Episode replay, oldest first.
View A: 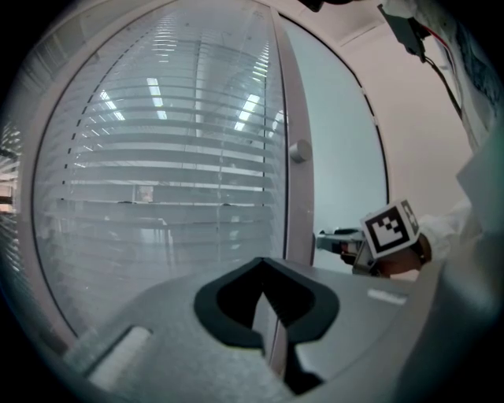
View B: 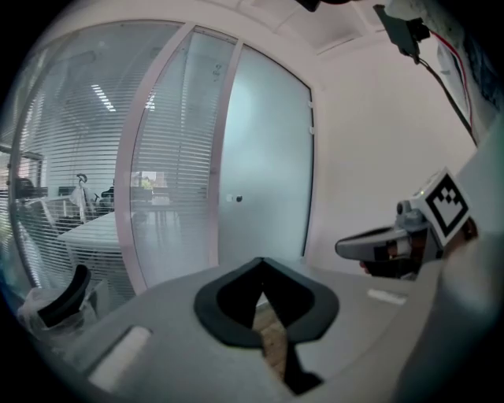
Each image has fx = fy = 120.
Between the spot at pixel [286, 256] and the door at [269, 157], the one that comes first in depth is the door at [269, 157].
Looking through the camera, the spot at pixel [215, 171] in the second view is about 57.4 cm away.
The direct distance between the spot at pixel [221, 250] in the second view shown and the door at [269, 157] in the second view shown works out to 65.7 cm.
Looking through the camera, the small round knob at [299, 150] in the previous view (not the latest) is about 14.9 cm away.
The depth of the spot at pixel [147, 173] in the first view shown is 9.0 cm.
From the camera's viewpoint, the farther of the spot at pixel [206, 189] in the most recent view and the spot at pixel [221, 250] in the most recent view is the spot at pixel [221, 250] in the most recent view.
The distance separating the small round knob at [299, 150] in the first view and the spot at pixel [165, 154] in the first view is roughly 16.0 cm.
